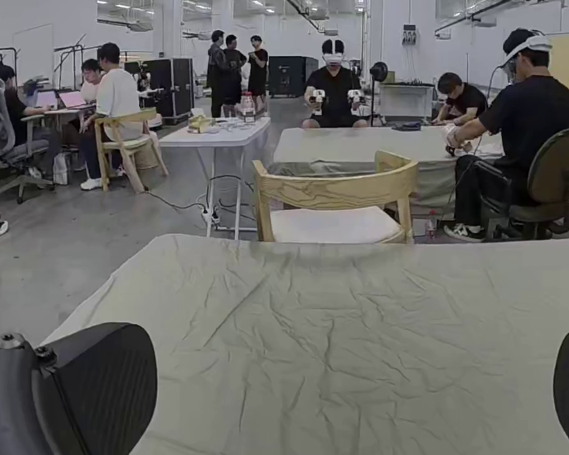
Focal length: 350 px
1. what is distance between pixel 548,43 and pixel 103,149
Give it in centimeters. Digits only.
336.8
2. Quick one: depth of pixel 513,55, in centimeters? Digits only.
129.7
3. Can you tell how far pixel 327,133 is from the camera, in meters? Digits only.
2.656
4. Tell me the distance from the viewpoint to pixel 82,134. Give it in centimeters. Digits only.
301.5
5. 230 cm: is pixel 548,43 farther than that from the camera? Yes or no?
No.
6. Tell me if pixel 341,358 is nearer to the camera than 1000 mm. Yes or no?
Yes.
